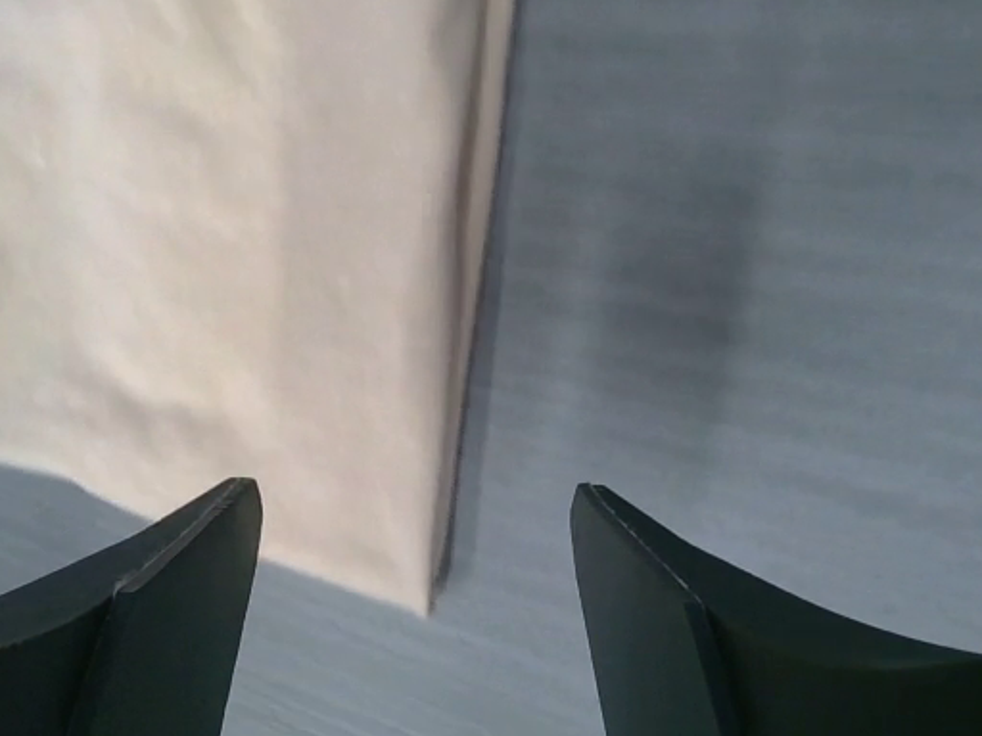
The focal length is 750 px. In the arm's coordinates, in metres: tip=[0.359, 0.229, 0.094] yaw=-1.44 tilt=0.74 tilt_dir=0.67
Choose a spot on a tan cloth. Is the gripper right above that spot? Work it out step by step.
Tan cloth: at (215, 158)
Spot straight below the gripper: (524, 412)
Gap right in the picture ~ -0.098 m
Gap up in the picture ~ 0.070 m
Picture right, in the arm's axes = (cos(yaw), sin(yaw)) = (cos(-1.44), sin(-1.44)) = (0.130, -0.991)
Picture up, in the arm's axes = (-sin(yaw), cos(yaw)) = (0.991, 0.130)
Move = gap right * picture right + gap up * picture up = -0.098 * (0.130, -0.991) + 0.070 * (0.991, 0.130) = (0.057, 0.106) m
Target = tip + move = (0.359, 0.229) + (0.057, 0.106) = (0.416, 0.335) m
Length of the move = sqrt(0.057**2 + 0.106**2) = 0.120 m
Lined up (within 0.02 m)? 0.120 >= 0.02, so no
